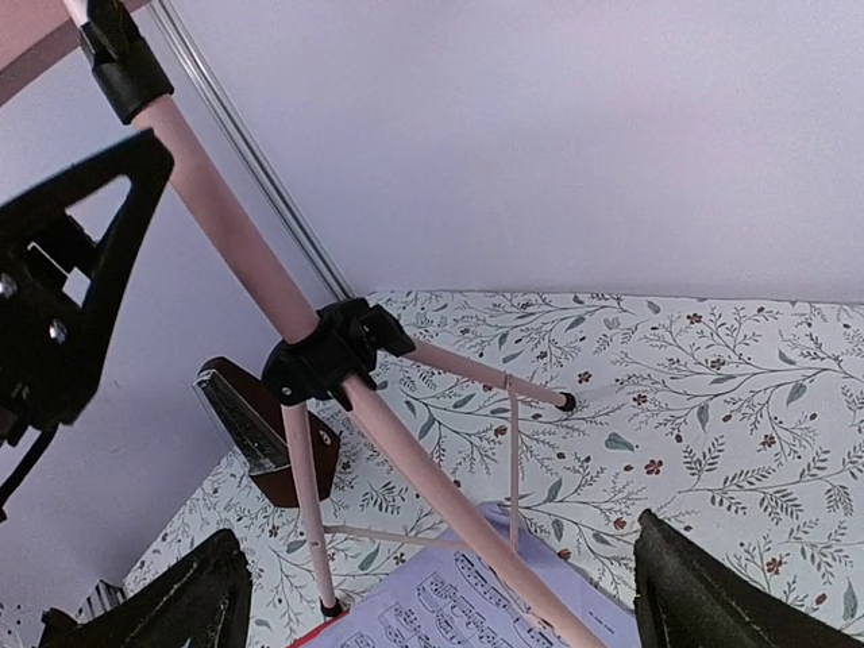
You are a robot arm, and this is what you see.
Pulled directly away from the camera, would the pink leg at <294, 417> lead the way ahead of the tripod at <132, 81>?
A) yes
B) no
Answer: A
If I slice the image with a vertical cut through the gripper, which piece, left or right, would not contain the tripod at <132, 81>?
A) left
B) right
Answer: B
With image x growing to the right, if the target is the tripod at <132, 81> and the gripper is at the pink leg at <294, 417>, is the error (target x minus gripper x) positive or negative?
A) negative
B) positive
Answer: A
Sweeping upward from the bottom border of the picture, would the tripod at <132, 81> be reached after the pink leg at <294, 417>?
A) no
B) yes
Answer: B
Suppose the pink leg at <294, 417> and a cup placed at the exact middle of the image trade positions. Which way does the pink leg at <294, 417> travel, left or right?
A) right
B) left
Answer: A
